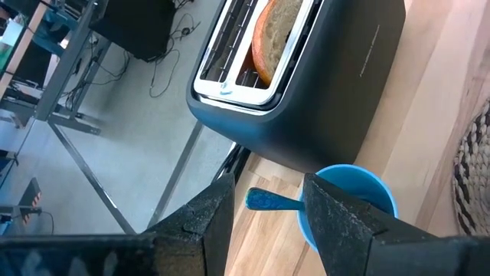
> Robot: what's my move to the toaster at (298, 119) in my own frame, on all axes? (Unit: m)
Right 0.027 metres; up 0.008 metres; forward 0.081 metres
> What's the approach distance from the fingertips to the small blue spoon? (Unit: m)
Roughly 0.072 metres
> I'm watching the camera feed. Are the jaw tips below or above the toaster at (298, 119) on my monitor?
Below
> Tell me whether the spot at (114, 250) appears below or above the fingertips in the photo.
Below
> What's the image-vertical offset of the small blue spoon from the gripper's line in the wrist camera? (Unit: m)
Down 0.056 metres
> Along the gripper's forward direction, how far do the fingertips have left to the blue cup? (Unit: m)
Roughly 0.100 metres
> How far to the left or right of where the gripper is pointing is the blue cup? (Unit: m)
Right 0.082 metres
